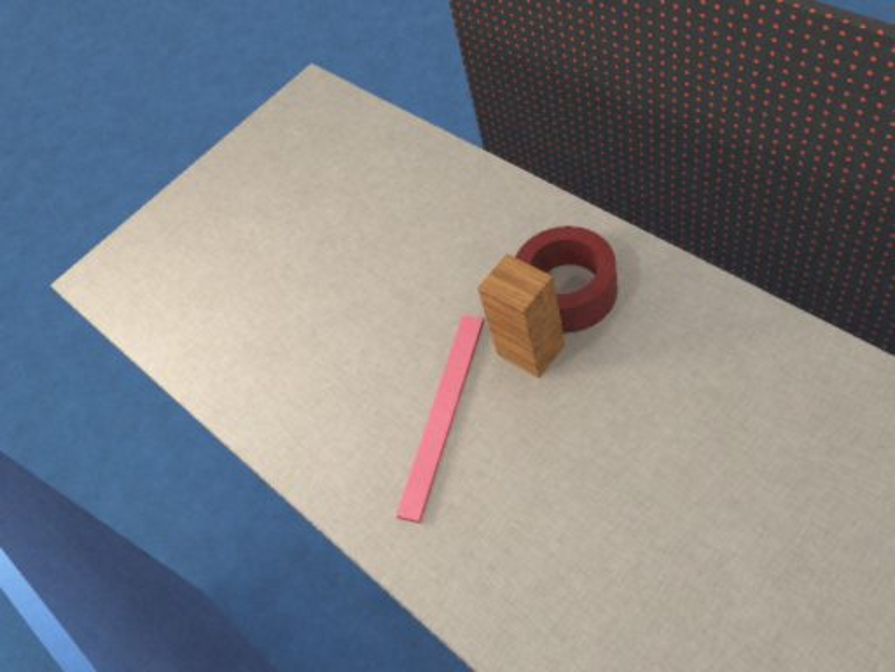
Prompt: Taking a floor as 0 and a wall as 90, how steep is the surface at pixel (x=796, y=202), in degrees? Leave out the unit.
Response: 90

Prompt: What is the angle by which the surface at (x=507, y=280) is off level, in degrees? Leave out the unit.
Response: 0

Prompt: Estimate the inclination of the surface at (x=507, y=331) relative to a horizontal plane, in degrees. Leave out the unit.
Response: 90

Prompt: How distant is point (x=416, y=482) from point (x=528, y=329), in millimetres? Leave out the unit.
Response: 197

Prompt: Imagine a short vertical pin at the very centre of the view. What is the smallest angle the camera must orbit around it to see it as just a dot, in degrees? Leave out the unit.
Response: 35

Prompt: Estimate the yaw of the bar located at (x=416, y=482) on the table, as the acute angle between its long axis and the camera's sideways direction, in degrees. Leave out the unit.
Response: 73

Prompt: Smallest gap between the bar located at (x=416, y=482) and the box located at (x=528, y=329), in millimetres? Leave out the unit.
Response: 27

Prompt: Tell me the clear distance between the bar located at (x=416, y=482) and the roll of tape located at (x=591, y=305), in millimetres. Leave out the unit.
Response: 45

